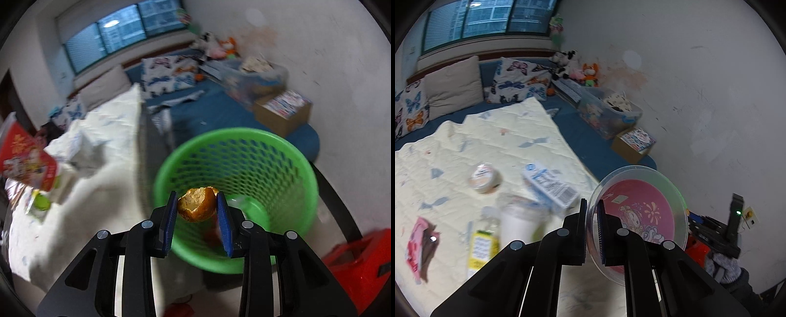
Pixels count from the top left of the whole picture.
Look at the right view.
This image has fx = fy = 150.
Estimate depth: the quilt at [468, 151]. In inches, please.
roughly 11.9 in

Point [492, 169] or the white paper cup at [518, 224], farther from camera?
point [492, 169]

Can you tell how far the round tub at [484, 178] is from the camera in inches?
roughly 9.6 in

